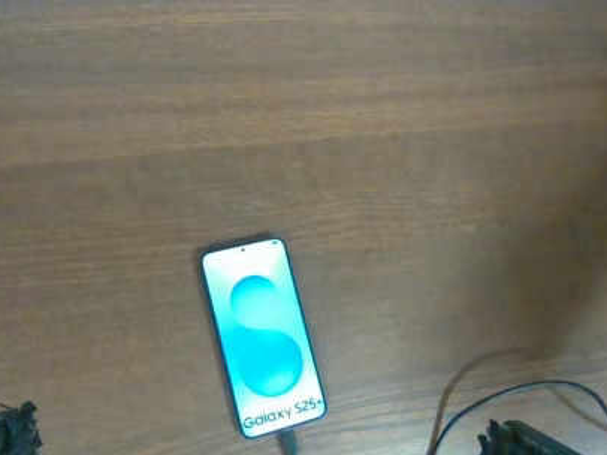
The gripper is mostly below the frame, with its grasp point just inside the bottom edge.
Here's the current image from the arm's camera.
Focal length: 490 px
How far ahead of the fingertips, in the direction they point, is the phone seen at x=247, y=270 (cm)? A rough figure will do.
30 centimetres.

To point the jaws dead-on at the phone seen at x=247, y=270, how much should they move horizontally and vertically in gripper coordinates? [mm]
Left by 19 millimetres / down by 109 millimetres.

